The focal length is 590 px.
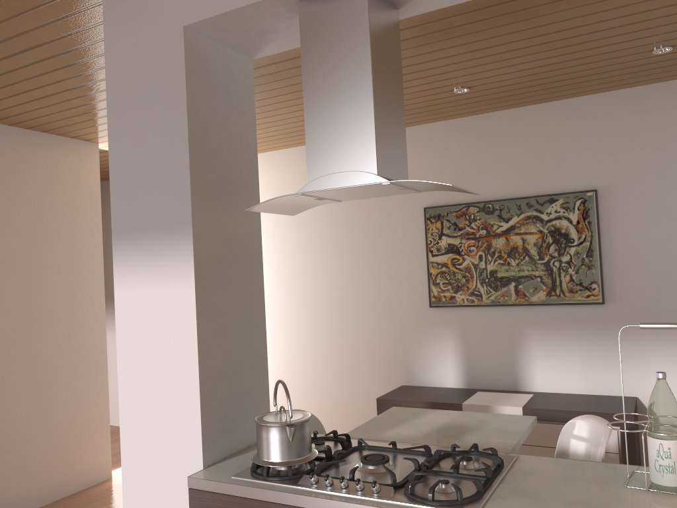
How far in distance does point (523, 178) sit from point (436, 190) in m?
2.65

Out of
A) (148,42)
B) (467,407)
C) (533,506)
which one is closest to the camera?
(533,506)

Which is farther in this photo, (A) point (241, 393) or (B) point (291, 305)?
(B) point (291, 305)

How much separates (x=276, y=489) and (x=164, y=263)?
861 millimetres

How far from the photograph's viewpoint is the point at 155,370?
6.88ft

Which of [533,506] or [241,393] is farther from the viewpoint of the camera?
[241,393]

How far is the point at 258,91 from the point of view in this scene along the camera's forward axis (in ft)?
12.0

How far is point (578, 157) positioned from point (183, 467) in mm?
3402

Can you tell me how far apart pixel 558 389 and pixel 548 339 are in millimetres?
364

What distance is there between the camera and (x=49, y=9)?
2.43 metres

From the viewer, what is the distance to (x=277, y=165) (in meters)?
5.40

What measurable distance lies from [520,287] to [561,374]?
68cm

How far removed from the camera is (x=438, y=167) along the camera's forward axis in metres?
4.66

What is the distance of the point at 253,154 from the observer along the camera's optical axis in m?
2.35

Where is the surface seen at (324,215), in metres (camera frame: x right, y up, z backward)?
(-0.12, 0.34, -5.16)

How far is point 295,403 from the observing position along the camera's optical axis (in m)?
5.30

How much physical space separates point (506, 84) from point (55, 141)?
10.8 feet

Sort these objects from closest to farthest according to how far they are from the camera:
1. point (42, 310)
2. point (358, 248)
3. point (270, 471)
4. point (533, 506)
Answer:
1. point (533, 506)
2. point (270, 471)
3. point (42, 310)
4. point (358, 248)

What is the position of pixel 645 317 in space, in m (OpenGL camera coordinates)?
(2.07, -0.43, -3.96)

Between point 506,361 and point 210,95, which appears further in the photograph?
point 506,361

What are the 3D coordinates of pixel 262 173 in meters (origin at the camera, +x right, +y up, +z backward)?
(-0.71, 0.75, -5.48)

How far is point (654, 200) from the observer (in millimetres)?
3932

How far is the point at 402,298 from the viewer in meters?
4.80
